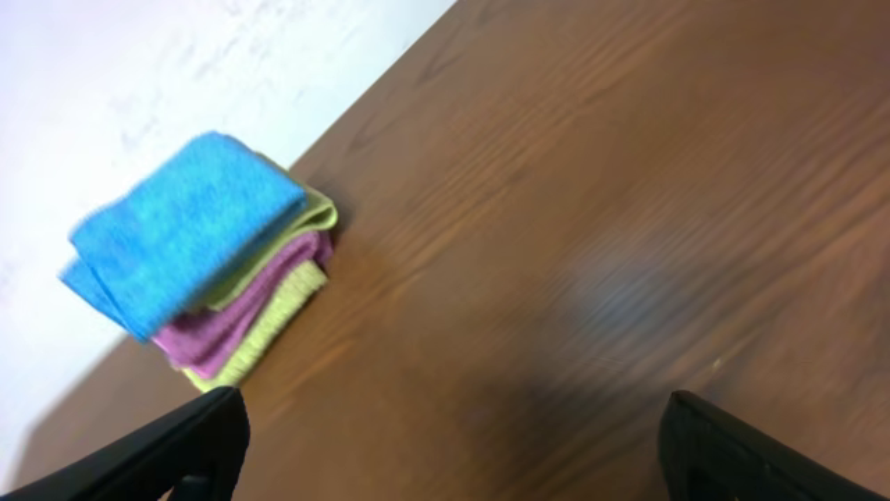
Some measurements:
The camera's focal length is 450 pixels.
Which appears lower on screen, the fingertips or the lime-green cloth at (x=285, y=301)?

the fingertips

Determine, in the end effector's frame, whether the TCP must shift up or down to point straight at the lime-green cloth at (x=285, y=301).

down

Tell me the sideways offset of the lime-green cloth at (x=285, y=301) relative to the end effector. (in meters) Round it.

0.14 to the left

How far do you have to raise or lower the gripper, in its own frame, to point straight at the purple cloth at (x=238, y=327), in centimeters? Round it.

15 down

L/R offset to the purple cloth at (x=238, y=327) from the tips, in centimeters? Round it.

17 to the left

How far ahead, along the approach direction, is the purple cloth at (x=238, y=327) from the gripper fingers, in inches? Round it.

9

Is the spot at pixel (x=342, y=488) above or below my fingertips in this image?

below

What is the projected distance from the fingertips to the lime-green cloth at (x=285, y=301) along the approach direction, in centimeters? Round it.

25

